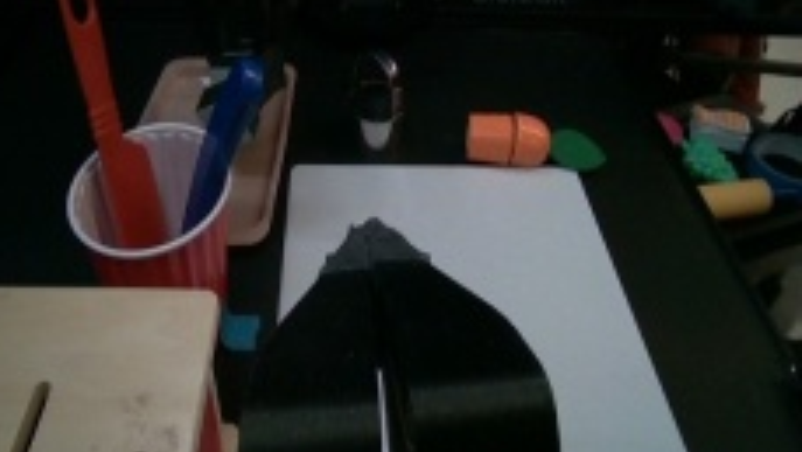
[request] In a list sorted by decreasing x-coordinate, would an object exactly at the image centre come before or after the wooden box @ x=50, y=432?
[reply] before
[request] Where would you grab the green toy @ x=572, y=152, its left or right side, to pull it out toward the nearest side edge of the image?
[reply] right
